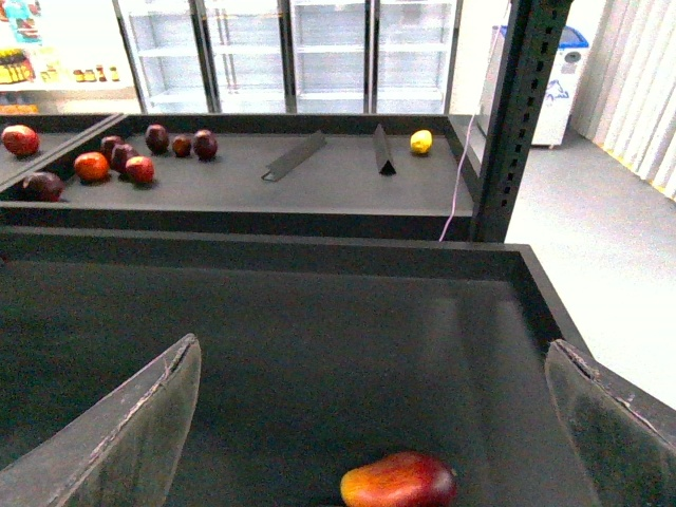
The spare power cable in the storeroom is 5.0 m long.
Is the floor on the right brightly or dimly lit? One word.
Brightly
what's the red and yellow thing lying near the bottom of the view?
a mango-like fruit
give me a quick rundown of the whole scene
It looks like a shop interior with black display bins, mostly empty apart from some red, dark and yellow produce. Glass-fronted cabinets with mostly bare shelves stand at the back, with jars or bottles on the left. Two gripper fingers poke in from the lower left and right edges.
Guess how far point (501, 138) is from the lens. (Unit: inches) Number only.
27.5
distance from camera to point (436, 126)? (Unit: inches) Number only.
57.5
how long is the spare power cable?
The spare power cable is 5.0 m long.
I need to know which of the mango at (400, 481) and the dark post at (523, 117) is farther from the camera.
dark post
